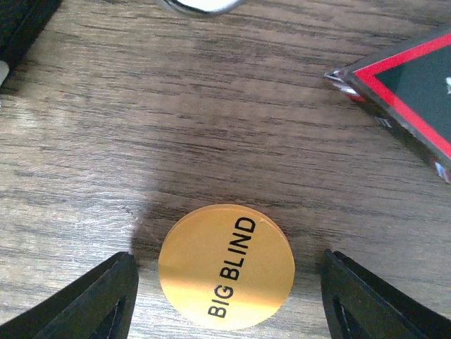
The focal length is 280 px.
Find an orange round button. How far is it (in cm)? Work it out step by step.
Position in the image: (226, 263)
Edge pixels: (158, 267), (294, 267)
Apparent size = 294 - 158 = 136 px
Real size ~ 4.7 cm
Depth = focal length * real size / apparent size = 280 * 4.7 / 136 = 9.7 cm
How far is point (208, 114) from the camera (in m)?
0.087
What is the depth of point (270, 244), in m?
0.092
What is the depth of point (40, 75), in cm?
8.6
